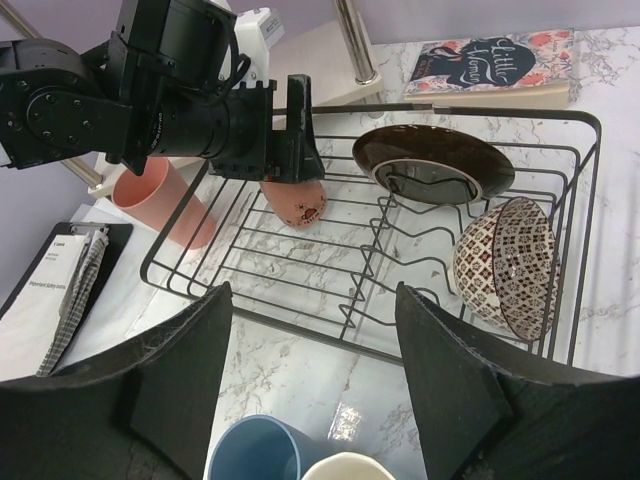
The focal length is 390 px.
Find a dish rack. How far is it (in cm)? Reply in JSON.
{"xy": [318, 282], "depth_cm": 47.0}
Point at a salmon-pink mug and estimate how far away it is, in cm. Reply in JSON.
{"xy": [150, 197], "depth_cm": 46.3}
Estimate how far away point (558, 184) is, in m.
0.426
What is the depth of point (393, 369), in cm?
38.9
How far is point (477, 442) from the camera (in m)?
0.074
